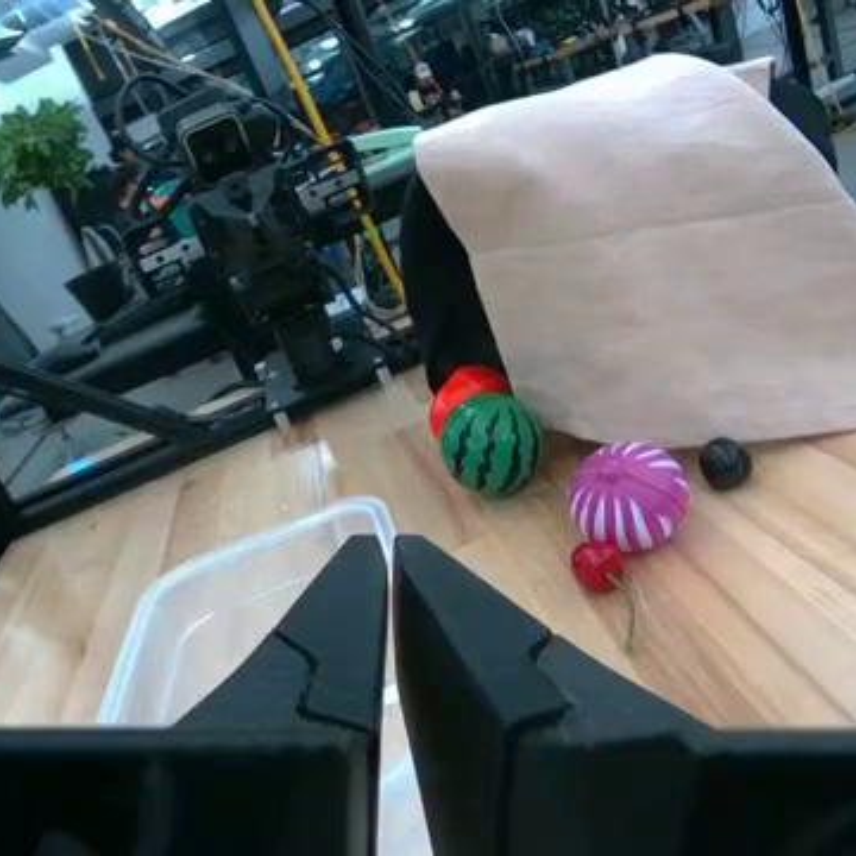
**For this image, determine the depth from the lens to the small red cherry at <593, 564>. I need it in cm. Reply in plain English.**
The small red cherry at <593, 564> appears at a camera distance of 36.0 cm.

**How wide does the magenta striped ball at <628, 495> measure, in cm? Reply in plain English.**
To grasp the magenta striped ball at <628, 495>, the gripper must open about 5.3 cm.

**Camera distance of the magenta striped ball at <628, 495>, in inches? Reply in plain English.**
Seen from the camera, the magenta striped ball at <628, 495> lies at a depth of 14.3 in.

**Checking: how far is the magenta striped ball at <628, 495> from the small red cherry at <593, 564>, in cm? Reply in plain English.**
The distance of the magenta striped ball at <628, 495> from the small red cherry at <593, 564> is about 3.7 cm.

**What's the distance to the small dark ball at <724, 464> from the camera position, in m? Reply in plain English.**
In camera coordinates, the small dark ball at <724, 464> has a depth of 0.389 m.

